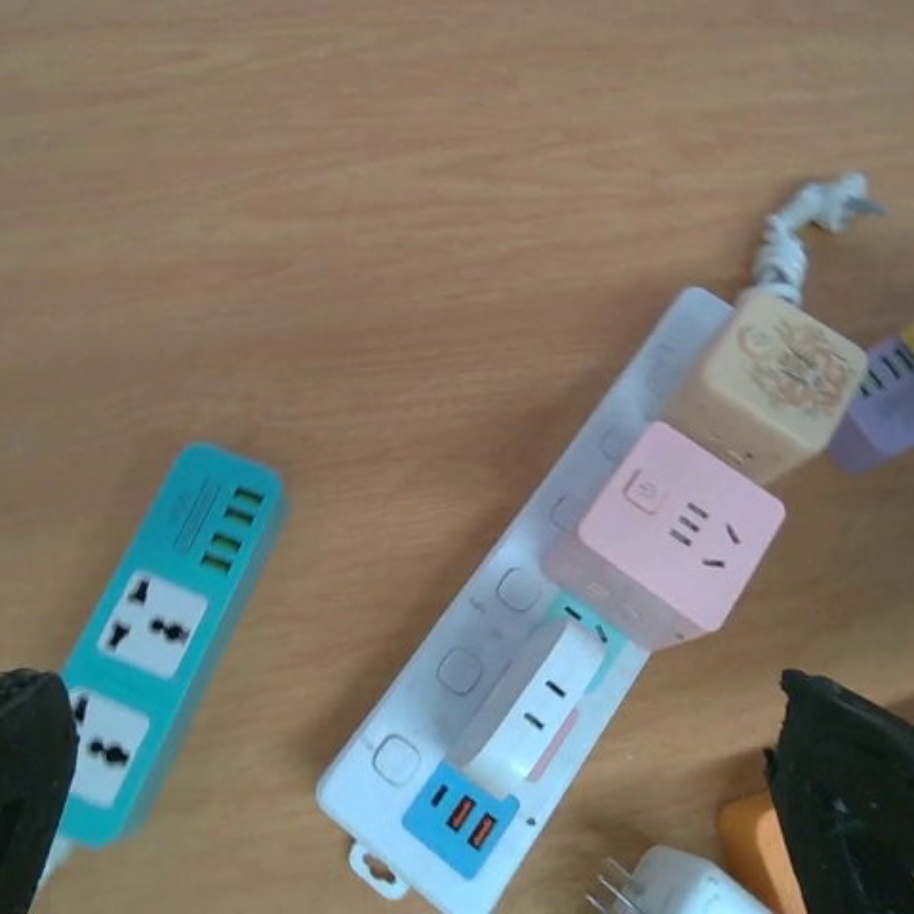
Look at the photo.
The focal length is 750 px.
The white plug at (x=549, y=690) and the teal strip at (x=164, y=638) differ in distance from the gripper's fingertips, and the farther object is the teal strip.
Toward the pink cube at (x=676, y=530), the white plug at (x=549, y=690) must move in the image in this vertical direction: up.
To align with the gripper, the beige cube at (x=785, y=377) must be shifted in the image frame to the left.
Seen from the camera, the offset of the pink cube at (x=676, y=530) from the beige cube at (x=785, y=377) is 5.2cm left, 5.7cm down and 2.6cm back.
